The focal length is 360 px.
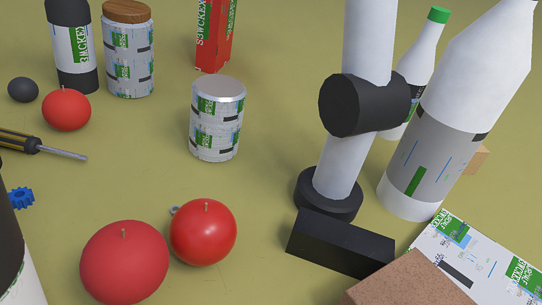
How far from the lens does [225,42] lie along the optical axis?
2.471 feet

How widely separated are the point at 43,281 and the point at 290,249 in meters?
0.252

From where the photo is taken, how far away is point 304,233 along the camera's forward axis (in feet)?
1.310

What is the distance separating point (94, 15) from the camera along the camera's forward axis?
877mm

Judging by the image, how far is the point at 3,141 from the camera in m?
0.459

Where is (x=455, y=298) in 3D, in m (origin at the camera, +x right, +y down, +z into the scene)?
(0.172, 0.136, 0.336)

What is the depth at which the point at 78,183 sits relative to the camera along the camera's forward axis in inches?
17.74

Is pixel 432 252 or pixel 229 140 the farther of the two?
pixel 229 140

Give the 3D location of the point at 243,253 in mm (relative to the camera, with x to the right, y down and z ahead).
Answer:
(-32, 116, 413)

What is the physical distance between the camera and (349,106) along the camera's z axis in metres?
0.372

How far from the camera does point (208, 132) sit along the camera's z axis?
1.610 ft

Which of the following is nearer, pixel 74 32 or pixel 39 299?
pixel 39 299

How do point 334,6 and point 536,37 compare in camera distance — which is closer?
point 334,6

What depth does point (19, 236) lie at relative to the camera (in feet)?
0.640

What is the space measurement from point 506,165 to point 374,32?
0.487 m

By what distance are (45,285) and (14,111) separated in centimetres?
31.9

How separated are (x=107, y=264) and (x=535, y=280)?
477 mm
